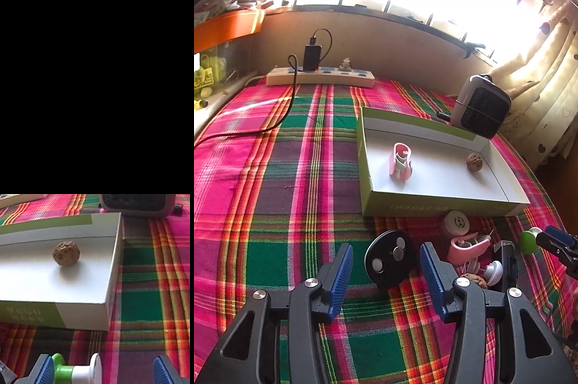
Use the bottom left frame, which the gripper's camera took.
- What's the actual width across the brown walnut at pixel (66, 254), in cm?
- approximately 2.9 cm
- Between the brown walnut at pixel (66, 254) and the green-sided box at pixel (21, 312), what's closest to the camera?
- the green-sided box
